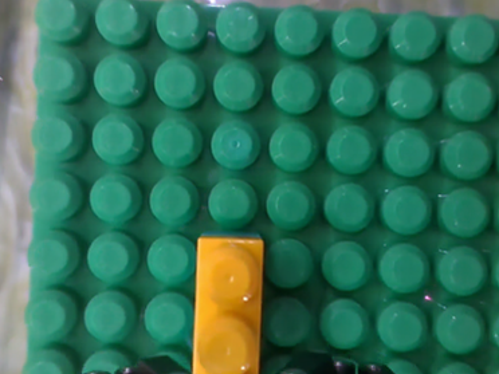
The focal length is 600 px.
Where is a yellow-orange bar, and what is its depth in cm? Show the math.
Location: (230, 274)
Edges: (196, 310), (260, 313)
Size in the image = √((260 − 196)² + (313 − 310)²) = 64 px
True size ≈ 3.0 cm
Distance from the camera = focal length × true size / size in the image = 600 × 3.0 / 64 = 28.1 cm
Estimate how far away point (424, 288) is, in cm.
33.1
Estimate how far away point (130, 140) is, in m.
0.318
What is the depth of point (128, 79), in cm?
31.7
